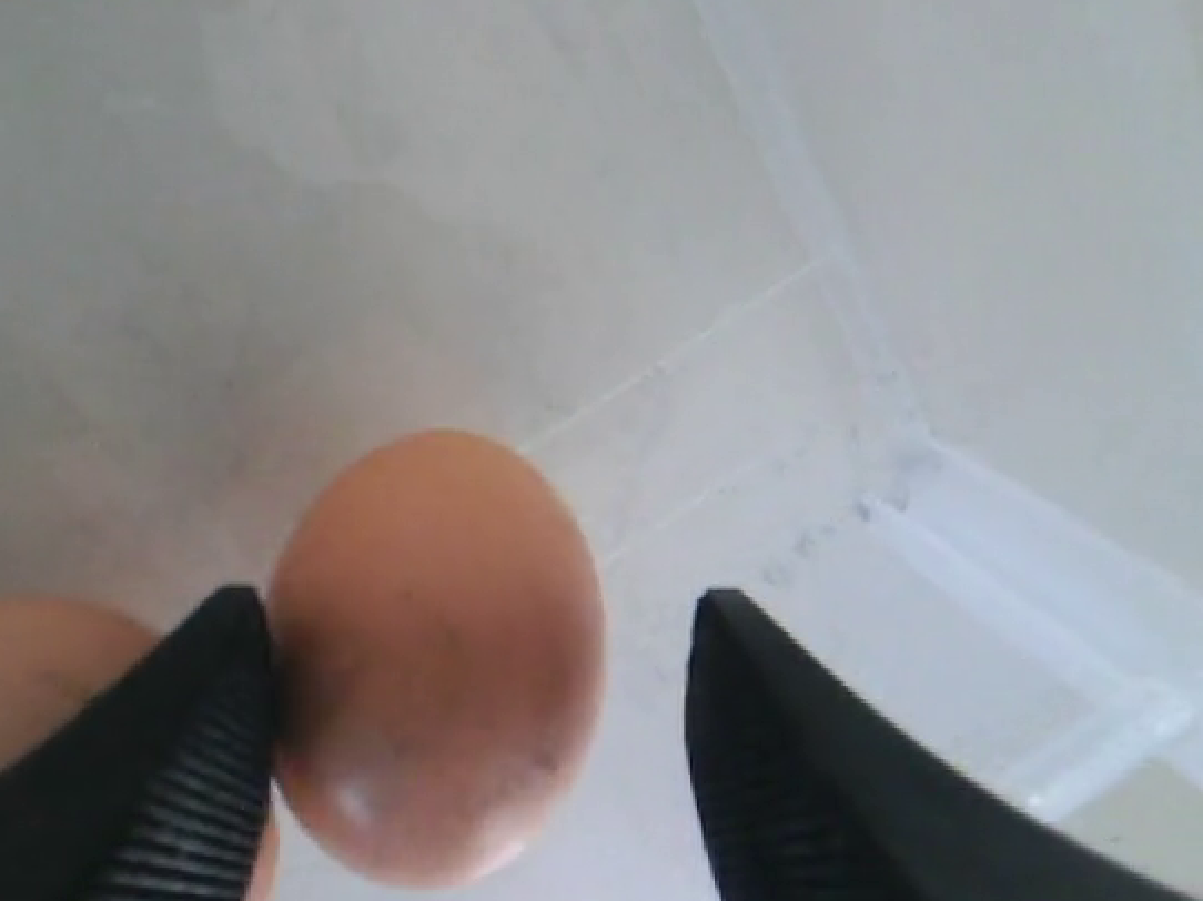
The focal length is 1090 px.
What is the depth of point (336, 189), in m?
0.147
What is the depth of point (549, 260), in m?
0.160
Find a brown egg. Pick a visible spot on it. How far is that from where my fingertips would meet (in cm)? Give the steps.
Where the fingertips would meet: pixel (484, 664), depth ≈ 12.0 cm
Brown egg: pixel (436, 598), depth ≈ 11.7 cm
Ahead = object depth − fingertip depth = 11.7 − 12.0 = -0.3 cm
Right of the fingertips ≈ -0.5 cm
Down from the fingertips ≈ -0.8 cm
Distance = √(ahead² + right² + down²) = √((-0.3)² + (-0.5)² + (-0.8)²) = 1.0 cm
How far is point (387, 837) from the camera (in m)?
0.115
